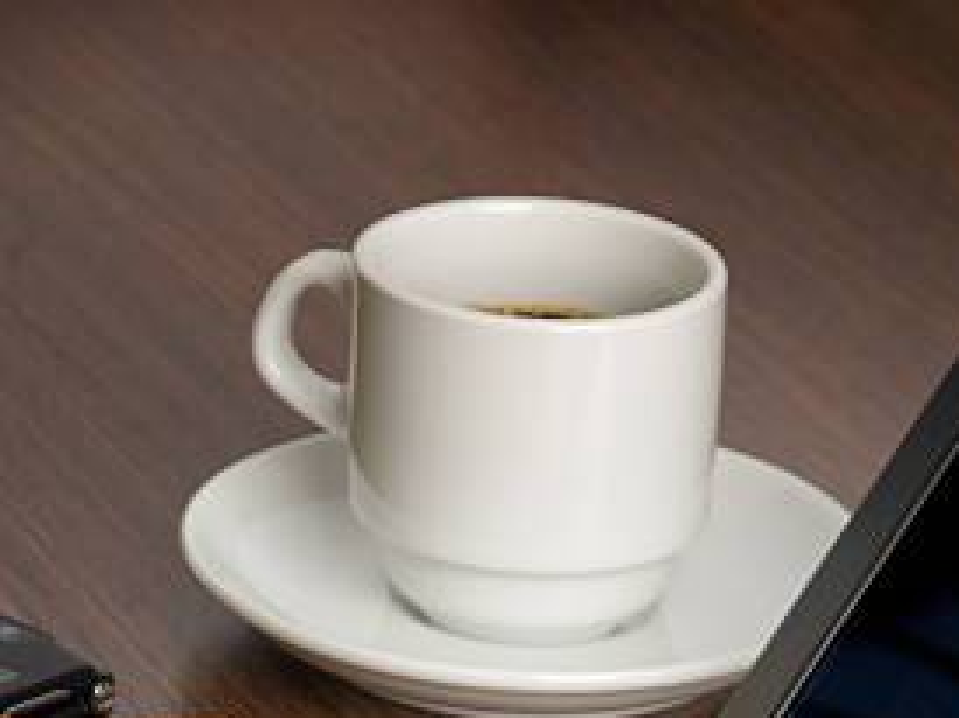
- What size is the white saucer along its longest edge? (in centimetres)
- Around 14 centimeters long.
- Can you measure the white saucer seen at (449, 674) to the white coffee cup seen at (519, 404)? (in centimetres)
- Straight line: 7 centimeters.
- What's the z-distance of the white coffee cup from the camera? (in centimetres)
- I'd estimate 126 centimeters.
